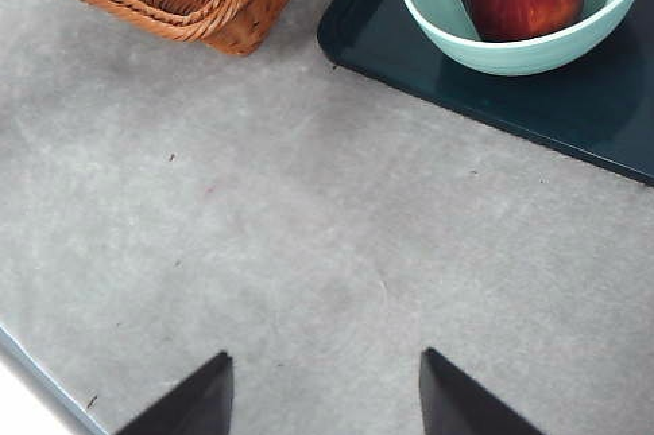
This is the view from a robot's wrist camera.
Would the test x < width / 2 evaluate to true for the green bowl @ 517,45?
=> No.
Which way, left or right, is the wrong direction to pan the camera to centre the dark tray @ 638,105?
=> Left.
